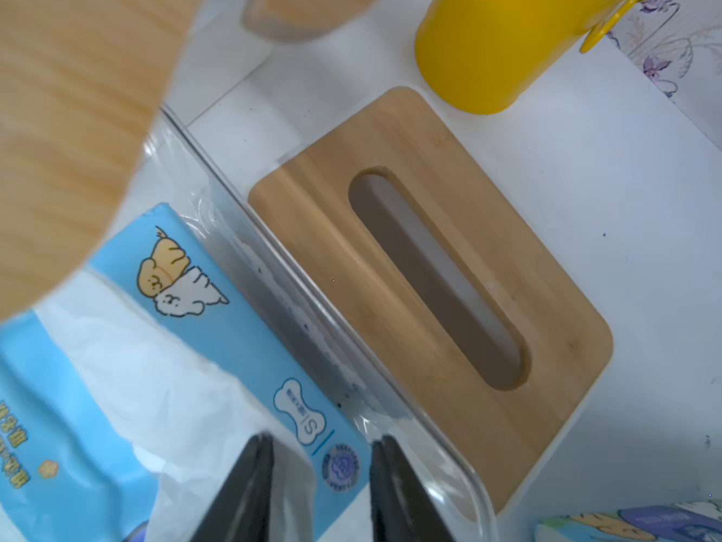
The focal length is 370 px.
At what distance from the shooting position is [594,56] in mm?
335

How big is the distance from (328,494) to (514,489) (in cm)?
8.4

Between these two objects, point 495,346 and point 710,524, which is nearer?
point 495,346

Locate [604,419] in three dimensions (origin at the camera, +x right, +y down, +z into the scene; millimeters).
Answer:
(152, 87, 261)

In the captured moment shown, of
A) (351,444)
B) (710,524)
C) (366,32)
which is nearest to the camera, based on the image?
(351,444)

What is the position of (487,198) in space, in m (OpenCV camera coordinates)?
(0.064, -0.036, 0.198)

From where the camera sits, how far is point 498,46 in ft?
0.793

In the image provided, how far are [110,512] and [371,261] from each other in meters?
0.129

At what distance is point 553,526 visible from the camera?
21.7 cm

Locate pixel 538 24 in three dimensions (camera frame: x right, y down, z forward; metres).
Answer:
(0.105, -0.138, 0.226)

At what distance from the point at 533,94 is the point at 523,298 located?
0.192 meters

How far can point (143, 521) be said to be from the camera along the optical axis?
11.5 cm

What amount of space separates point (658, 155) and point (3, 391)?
17.53 inches

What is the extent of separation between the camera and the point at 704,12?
1.099 feet

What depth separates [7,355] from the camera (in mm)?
112

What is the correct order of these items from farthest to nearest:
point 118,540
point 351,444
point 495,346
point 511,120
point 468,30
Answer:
point 511,120
point 468,30
point 495,346
point 351,444
point 118,540

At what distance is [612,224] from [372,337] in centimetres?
23.5

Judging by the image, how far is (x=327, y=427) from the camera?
0.473 feet

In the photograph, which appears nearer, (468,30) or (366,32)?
(468,30)

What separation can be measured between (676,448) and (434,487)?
234 millimetres

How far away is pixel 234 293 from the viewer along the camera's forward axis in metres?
0.141

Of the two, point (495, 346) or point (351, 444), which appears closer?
point (351, 444)

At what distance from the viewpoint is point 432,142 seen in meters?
0.194
